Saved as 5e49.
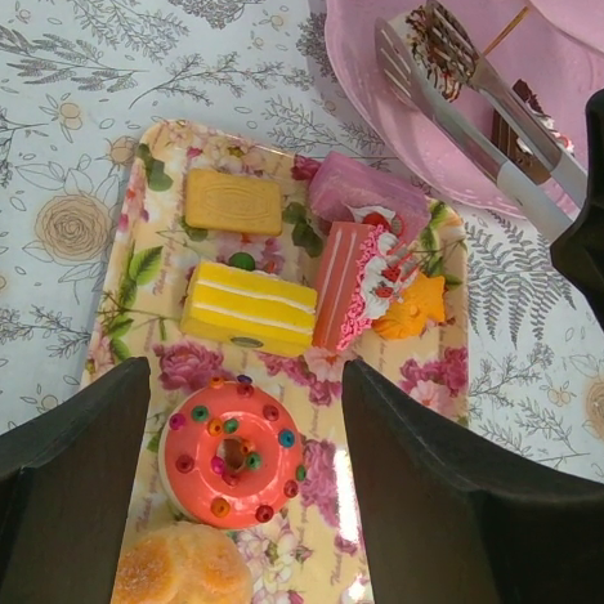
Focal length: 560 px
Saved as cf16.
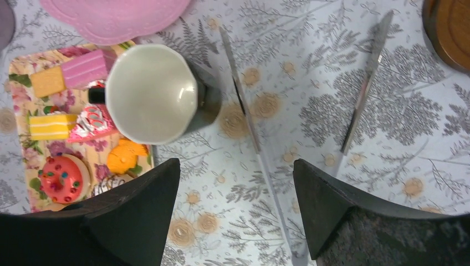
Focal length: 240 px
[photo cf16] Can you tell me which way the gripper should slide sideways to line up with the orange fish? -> Left.
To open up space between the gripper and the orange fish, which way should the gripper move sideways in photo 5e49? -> Left.
